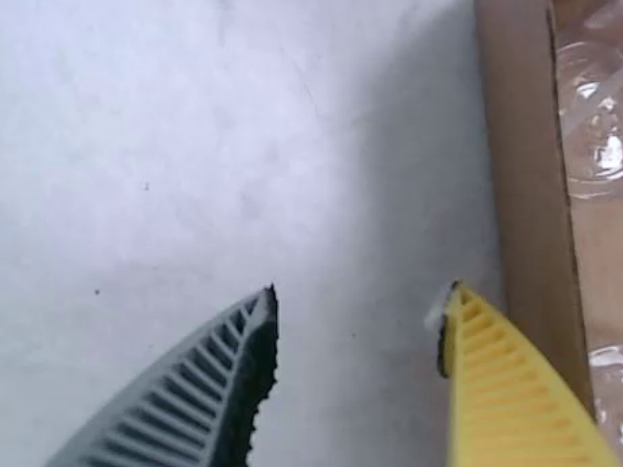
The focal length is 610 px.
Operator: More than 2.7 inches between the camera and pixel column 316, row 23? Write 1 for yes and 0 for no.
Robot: 1
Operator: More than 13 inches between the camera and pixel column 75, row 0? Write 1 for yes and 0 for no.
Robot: 0
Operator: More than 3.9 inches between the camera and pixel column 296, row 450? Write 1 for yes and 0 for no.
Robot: 1
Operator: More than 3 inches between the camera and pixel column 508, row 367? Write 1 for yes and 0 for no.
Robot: 1
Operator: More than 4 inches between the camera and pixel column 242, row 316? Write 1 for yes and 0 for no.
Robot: 1
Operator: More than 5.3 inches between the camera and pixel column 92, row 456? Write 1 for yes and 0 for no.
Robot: 0
